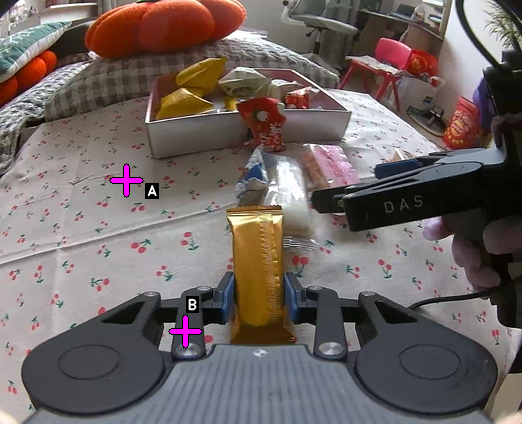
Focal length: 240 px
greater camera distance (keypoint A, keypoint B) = keypoint A
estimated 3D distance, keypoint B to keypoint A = 21.6 centimetres
